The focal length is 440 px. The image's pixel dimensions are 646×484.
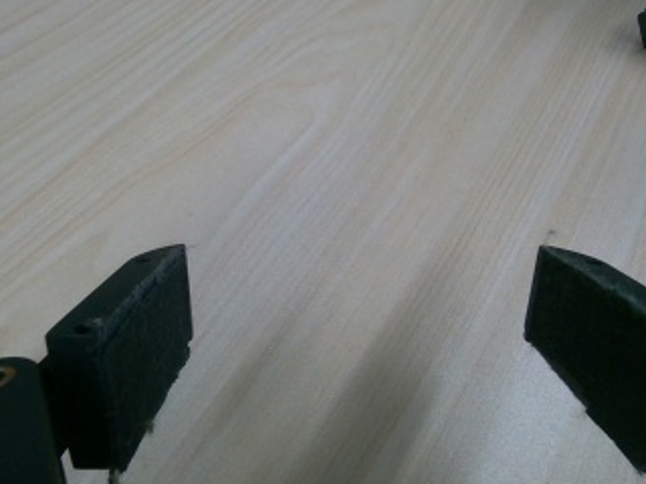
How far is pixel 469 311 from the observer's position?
5.48 inches

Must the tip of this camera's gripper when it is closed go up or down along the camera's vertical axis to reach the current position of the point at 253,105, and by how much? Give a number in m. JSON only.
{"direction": "up", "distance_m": 0.061}

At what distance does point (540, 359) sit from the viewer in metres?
0.133

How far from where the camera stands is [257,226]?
14.9cm

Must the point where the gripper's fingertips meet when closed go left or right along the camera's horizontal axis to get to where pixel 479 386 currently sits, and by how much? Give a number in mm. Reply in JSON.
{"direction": "right", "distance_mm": 36}

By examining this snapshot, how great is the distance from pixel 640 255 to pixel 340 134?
0.116m

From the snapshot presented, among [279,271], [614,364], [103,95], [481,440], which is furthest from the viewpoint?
[103,95]

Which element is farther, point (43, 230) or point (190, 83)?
point (190, 83)

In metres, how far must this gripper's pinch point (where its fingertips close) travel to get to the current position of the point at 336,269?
0.031

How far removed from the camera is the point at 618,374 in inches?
2.85

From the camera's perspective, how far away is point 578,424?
12.5 cm

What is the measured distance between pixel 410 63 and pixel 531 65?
0.055 m

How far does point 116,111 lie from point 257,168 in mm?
62

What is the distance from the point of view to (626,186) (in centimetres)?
16.6

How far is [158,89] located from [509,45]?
157 millimetres

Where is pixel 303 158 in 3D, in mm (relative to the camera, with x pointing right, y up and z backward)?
(-7, 31, -163)

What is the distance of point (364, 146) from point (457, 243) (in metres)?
0.051

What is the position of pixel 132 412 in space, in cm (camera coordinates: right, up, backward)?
(-3.0, -2.7, -6.9)

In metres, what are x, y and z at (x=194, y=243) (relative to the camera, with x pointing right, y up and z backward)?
(-0.042, 0.000, -0.144)

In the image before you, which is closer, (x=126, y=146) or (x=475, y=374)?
(x=475, y=374)

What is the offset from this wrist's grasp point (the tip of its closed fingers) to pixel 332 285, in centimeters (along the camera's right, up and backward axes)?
(-0.7, -0.7, -2.8)

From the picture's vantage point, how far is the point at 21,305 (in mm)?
131

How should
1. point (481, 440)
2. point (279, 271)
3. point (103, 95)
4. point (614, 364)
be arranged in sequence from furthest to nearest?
point (103, 95)
point (279, 271)
point (481, 440)
point (614, 364)

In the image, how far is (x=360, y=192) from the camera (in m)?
0.158

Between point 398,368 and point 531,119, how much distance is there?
0.119 m

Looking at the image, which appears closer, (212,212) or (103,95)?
(212,212)

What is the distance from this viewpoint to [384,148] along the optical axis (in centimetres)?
16.8
